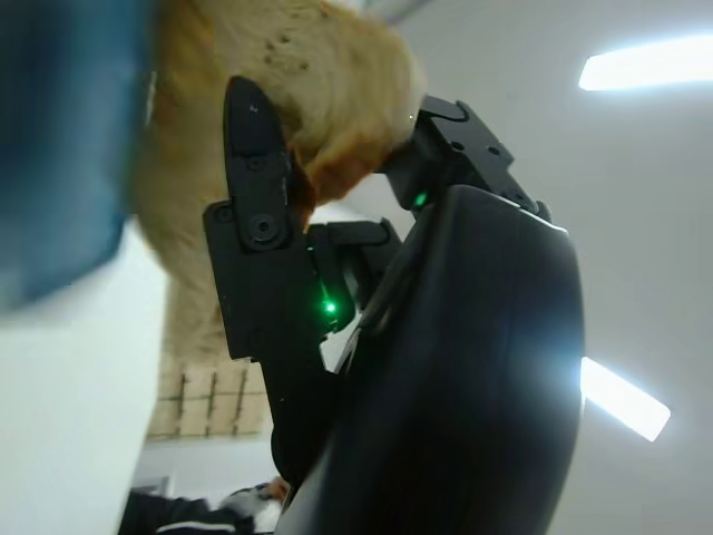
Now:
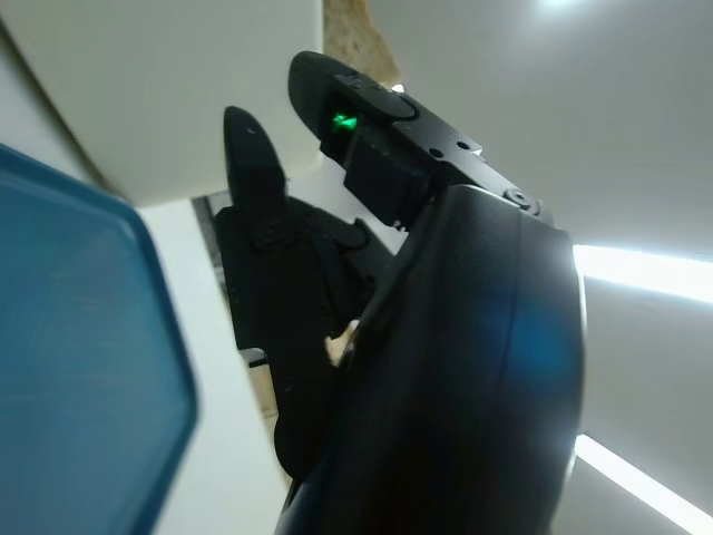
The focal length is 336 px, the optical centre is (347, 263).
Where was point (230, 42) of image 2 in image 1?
out of view
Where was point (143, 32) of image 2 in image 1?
out of view
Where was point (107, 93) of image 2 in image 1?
out of view
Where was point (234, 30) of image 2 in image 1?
out of view
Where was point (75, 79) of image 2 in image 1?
out of view
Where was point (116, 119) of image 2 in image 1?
out of view
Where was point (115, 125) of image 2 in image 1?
out of view
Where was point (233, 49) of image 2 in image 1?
out of view
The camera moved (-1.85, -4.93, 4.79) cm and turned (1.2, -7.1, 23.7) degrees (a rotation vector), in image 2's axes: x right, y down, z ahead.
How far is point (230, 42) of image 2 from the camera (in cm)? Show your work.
Same point in image 1: out of view, so can't triangulate
Estimated depth ≈ 18.3 cm
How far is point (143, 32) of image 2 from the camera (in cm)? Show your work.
Same point in image 1: out of view, so can't triangulate
Estimated depth ≈ 16.5 cm
